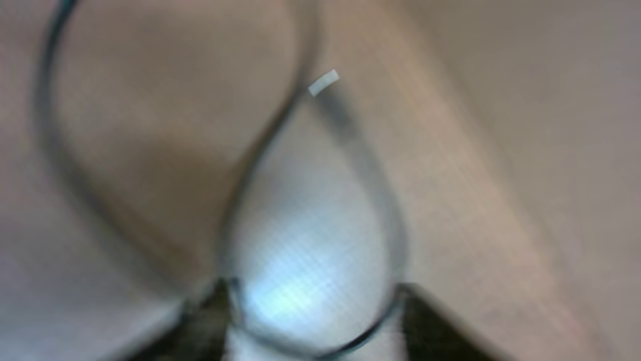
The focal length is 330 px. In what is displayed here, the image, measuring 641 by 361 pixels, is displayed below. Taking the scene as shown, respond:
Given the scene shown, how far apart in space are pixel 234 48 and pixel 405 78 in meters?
0.113

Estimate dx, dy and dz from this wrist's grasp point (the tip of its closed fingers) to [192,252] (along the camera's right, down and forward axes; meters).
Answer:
(-0.065, 0.003, 0.071)

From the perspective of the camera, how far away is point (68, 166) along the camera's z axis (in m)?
0.147

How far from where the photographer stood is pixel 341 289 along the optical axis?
0.649 feet

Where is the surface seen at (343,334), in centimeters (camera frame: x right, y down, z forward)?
(1.3, 9.3, 19.8)

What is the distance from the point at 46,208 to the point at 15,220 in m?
0.012

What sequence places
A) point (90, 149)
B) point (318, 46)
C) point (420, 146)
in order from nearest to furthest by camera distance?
point (90, 149) < point (318, 46) < point (420, 146)

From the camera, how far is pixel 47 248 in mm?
144

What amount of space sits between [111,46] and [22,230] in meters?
0.092

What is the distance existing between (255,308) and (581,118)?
216 millimetres

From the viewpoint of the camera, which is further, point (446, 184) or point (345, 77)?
point (446, 184)

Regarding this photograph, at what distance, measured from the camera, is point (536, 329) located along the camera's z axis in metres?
0.265

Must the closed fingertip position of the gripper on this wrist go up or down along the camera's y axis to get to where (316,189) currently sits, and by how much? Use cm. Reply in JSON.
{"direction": "up", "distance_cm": 2.9}

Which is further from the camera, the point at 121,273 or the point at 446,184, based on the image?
the point at 446,184

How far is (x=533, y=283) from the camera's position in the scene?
264mm

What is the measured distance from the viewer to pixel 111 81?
0.507 feet

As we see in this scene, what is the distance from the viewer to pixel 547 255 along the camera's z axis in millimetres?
271

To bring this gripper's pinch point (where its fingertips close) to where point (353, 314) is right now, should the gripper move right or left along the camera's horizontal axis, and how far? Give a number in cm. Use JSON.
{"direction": "right", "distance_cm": 2.0}

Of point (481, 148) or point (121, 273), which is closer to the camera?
point (121, 273)

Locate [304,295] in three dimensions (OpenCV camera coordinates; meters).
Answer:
(-0.010, 0.066, 0.189)

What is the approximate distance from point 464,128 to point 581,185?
0.084 metres

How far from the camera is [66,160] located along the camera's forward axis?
0.482 ft

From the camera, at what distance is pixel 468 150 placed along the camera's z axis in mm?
240

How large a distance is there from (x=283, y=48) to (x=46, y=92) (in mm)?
117

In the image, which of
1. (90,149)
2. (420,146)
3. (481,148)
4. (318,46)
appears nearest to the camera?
(90,149)

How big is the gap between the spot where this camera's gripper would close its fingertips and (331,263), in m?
0.102

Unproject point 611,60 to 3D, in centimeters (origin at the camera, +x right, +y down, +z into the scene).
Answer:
(14.5, -6.0, 16.1)
